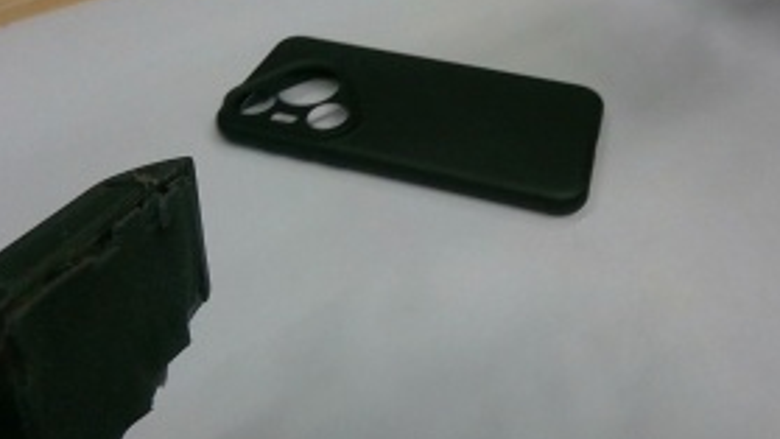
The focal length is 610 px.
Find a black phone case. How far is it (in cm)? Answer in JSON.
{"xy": [429, 124], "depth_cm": 26.1}
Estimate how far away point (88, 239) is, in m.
0.066
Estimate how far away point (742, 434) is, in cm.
17.8
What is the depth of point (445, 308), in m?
0.208
